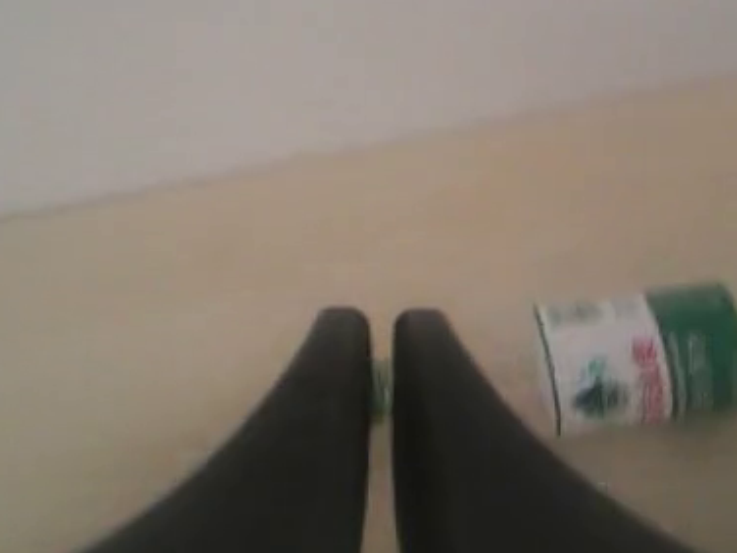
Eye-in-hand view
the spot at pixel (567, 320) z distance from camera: 48.2 centimetres
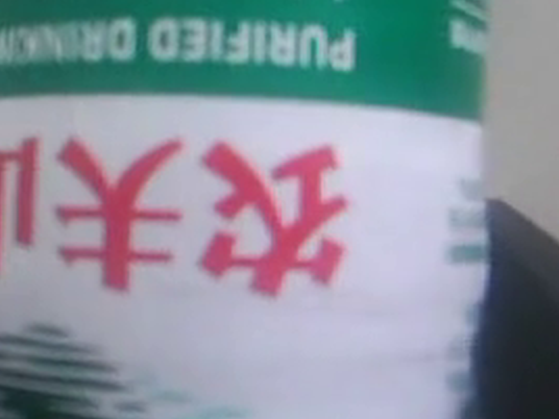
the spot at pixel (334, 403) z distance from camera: 9.4 centimetres
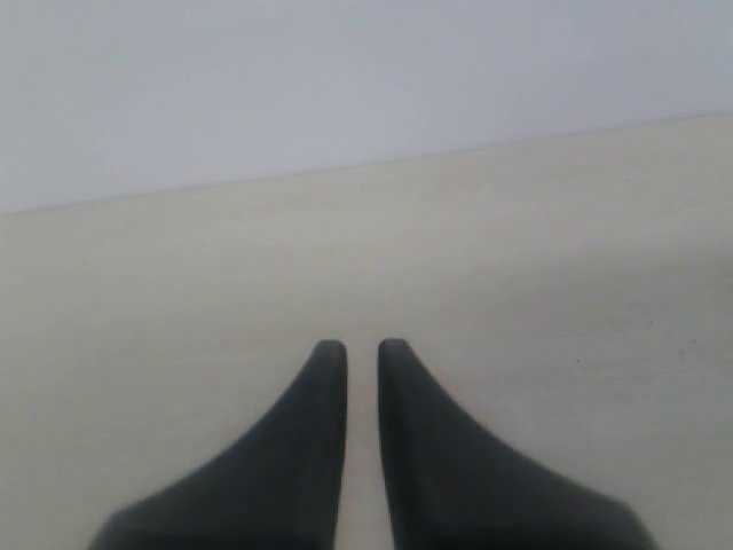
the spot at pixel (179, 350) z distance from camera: 43.4 centimetres
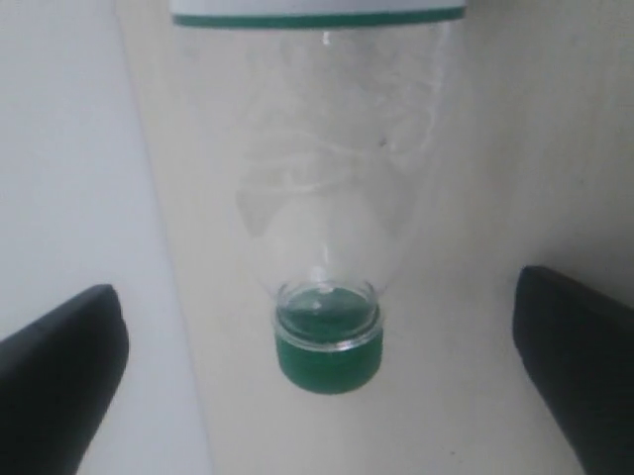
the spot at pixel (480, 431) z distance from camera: 15.8 centimetres
